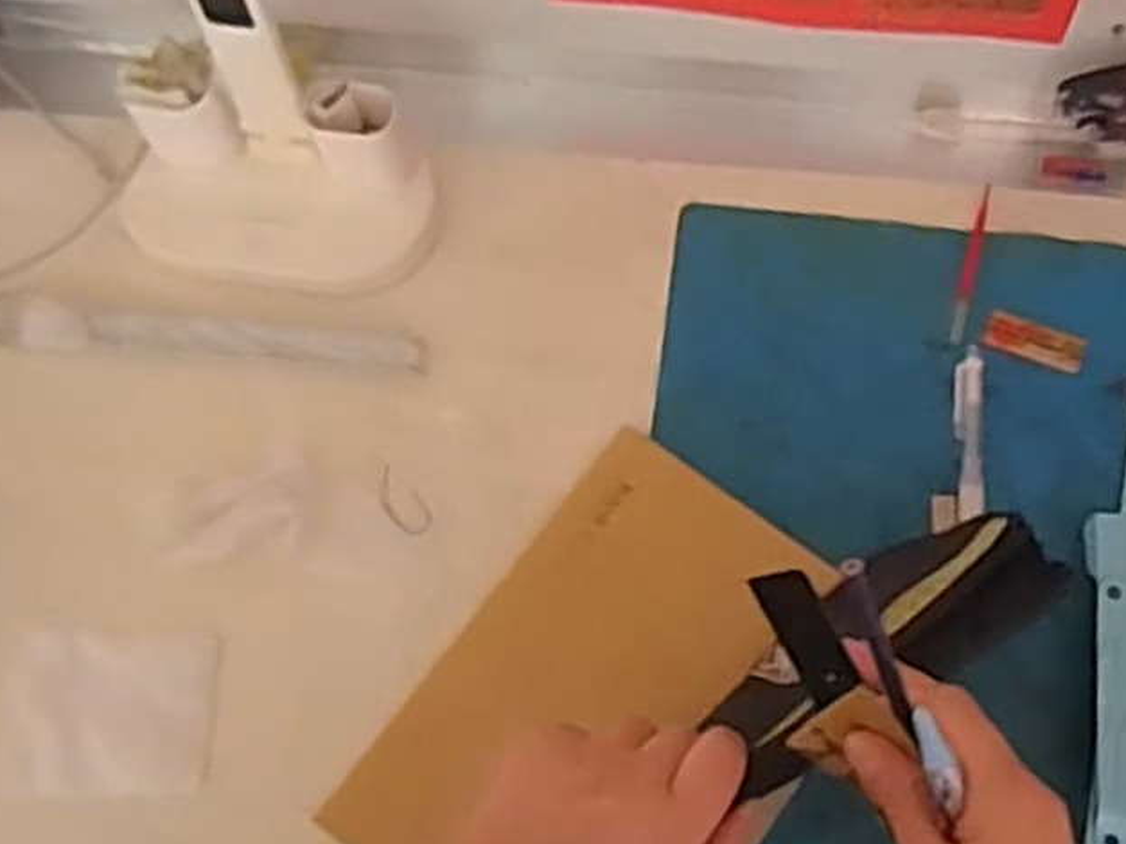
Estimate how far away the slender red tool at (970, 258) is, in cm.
70.8
